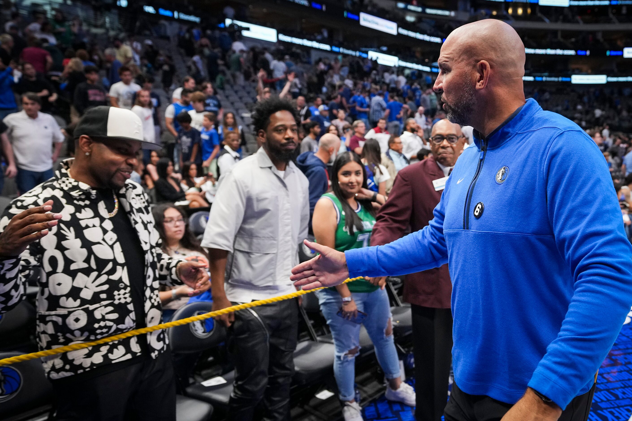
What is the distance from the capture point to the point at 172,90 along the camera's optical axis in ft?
39.2

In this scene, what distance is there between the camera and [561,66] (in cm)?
3650

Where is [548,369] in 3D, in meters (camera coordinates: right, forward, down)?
(0.52, 1.04, 0.35)

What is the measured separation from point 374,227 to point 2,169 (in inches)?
184

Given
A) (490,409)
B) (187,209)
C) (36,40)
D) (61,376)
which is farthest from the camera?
(36,40)

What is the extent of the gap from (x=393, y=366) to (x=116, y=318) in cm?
202

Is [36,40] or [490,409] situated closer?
[490,409]

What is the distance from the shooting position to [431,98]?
17.3 meters

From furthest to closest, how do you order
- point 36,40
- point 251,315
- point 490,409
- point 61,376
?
point 36,40 → point 251,315 → point 61,376 → point 490,409

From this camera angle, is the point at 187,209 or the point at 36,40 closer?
the point at 187,209

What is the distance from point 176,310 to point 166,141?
245 inches

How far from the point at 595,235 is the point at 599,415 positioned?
2764 millimetres

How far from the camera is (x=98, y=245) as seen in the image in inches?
75.6

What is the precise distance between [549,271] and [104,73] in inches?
413

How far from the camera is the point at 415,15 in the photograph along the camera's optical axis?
31.4m

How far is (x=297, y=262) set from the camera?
114 inches

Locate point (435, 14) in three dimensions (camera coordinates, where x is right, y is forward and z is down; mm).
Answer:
(8238, 32062, -13519)

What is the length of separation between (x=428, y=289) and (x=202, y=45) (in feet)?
43.2

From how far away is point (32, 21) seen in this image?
11.0 metres

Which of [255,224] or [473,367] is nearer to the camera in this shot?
[473,367]

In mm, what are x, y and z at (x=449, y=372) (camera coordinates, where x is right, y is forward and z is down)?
(755, 2643, 922)

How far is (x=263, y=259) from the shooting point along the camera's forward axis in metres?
2.63

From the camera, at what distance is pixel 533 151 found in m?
1.25
